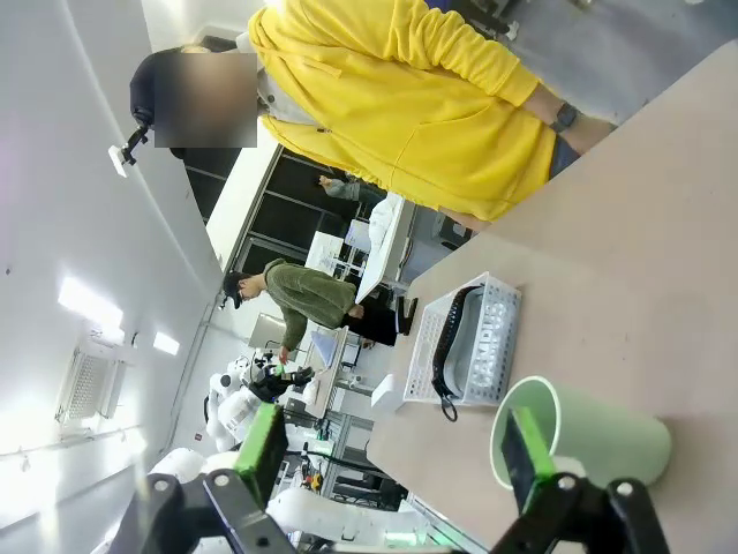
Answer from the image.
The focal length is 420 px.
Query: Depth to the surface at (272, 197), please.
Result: approximately 5223 millimeters
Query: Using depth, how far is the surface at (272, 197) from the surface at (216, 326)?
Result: approximately 2060 millimeters
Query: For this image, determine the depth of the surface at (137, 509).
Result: approximately 79 millimeters
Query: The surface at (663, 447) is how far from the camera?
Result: approximately 276 millimeters
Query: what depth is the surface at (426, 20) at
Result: approximately 601 millimeters
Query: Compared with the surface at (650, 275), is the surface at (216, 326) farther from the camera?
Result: yes
